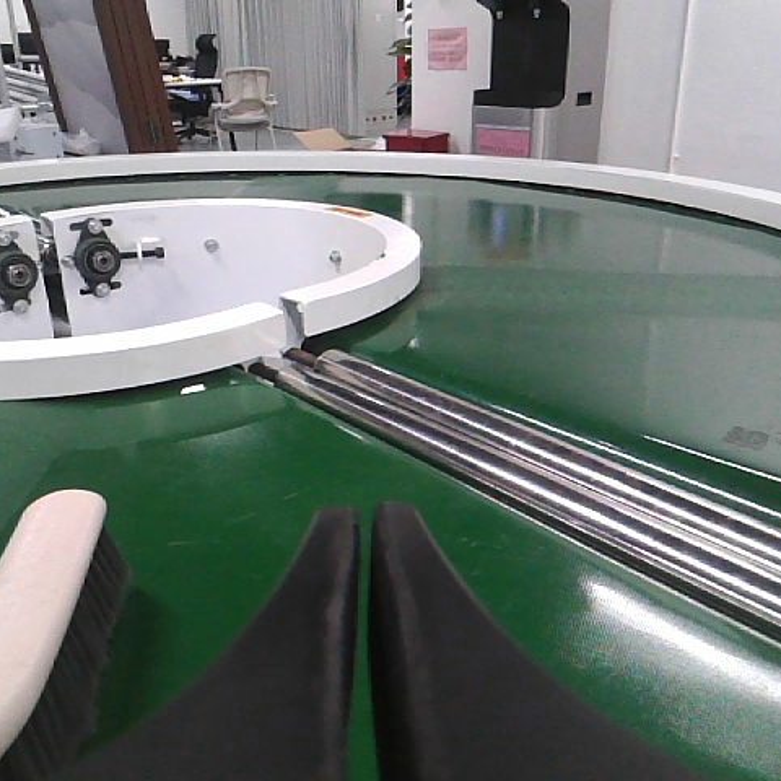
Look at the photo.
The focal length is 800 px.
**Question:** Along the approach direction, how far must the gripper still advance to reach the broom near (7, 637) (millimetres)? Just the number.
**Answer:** 125

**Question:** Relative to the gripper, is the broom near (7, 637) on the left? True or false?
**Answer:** true

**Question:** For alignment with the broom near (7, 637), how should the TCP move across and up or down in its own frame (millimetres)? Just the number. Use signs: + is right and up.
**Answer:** -121, -116

